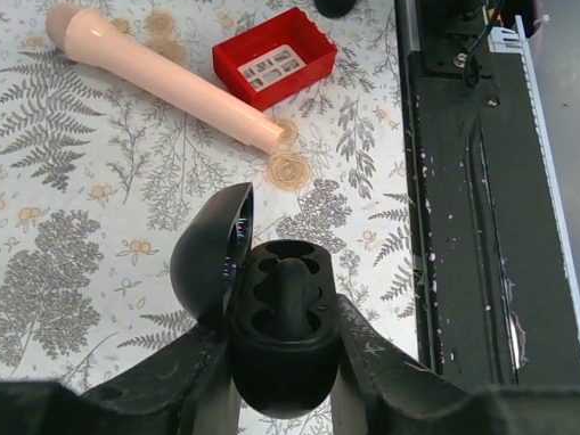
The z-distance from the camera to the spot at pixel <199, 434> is 7.3 centimetres.
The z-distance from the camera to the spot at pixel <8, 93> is 45.0 centimetres.
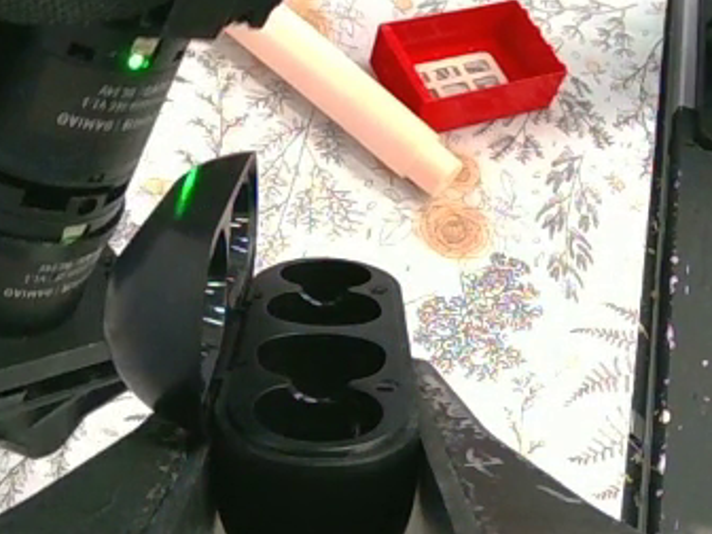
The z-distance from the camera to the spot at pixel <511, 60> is 57.8 centimetres.
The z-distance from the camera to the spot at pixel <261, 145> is 51.5 centimetres.
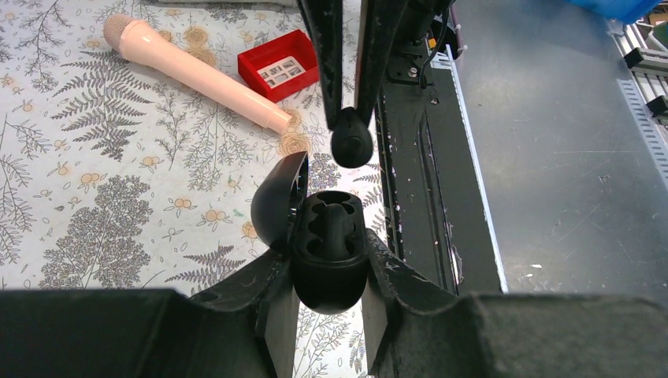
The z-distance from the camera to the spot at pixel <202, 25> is 45.9 centimetres.
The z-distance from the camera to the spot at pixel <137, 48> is 38.1 centimetres.
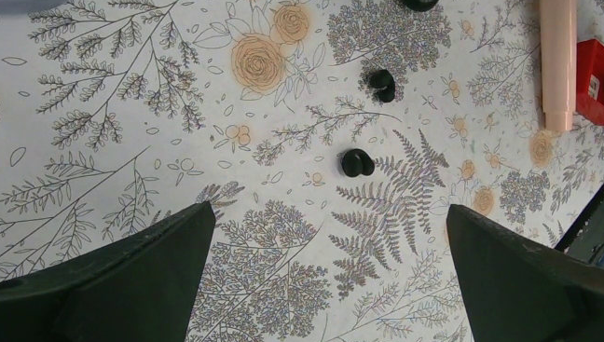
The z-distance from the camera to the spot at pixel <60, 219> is 23.7 centimetres.
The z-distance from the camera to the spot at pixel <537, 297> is 8.0 centimetres.
